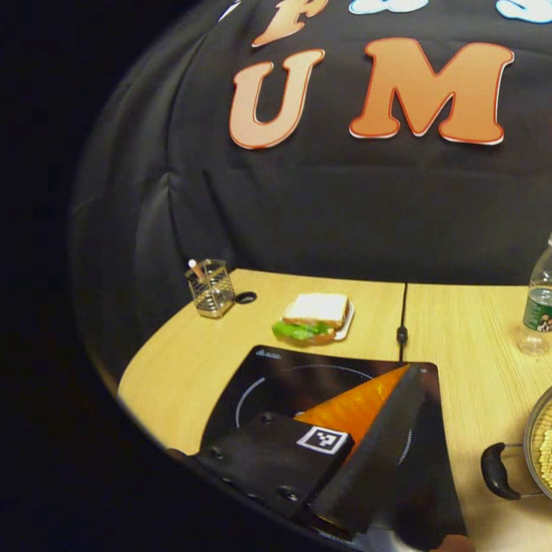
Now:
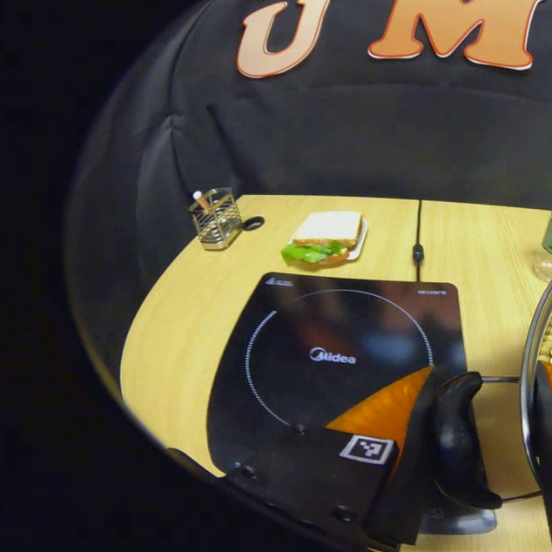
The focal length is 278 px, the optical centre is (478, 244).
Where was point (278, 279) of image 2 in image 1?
[267, 352]
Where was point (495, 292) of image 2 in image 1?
[480, 370]
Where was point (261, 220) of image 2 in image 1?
[253, 295]
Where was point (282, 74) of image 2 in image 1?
[272, 148]
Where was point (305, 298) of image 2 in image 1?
[293, 369]
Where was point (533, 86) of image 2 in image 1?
[506, 160]
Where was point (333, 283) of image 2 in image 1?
[320, 359]
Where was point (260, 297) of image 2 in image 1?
[251, 365]
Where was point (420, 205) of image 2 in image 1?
[405, 289]
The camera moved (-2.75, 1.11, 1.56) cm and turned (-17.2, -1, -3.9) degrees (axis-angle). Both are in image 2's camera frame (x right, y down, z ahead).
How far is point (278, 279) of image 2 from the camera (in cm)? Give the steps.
Same point in image 1: (267, 352)
Lens distortion: too large to triangulate
Estimated depth: about 30.0 cm
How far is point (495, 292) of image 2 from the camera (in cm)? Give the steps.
Same point in image 1: (480, 370)
Lens distortion: too large to triangulate
Estimated depth: about 42.8 cm
